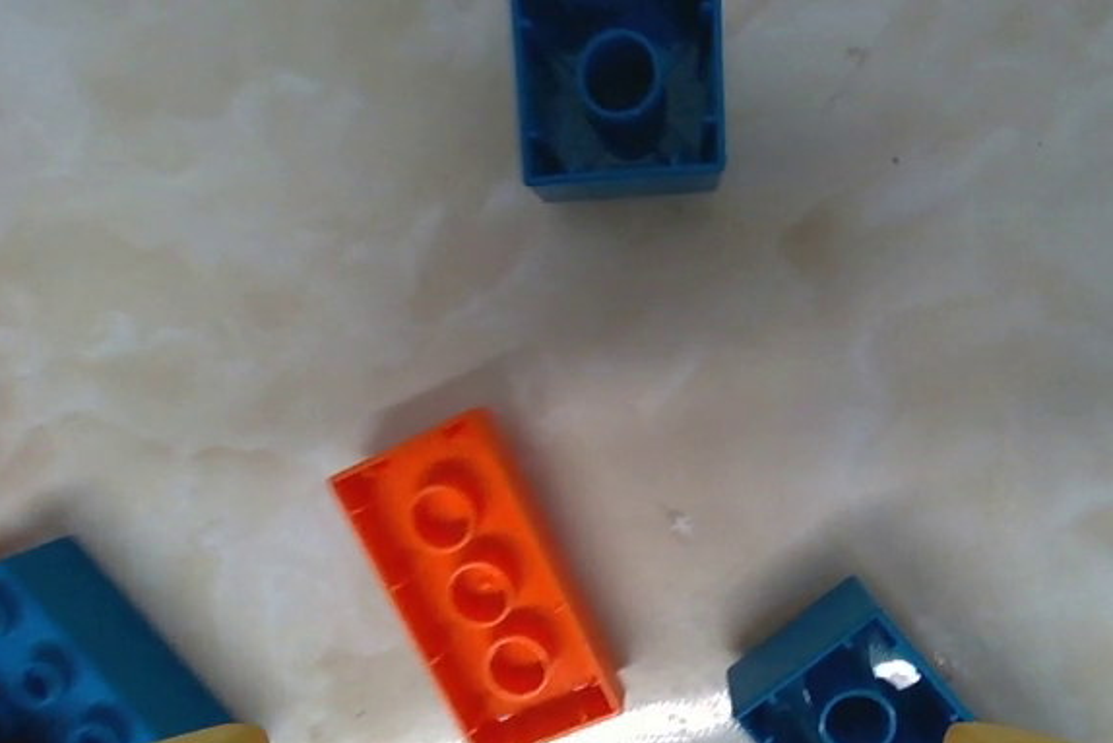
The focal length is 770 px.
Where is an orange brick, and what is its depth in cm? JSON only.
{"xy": [452, 532], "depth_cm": 14.4}
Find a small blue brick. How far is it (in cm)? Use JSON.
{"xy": [836, 697], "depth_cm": 12.9}
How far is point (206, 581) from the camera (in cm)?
16.2
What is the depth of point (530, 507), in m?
0.144
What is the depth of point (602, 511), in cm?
15.0
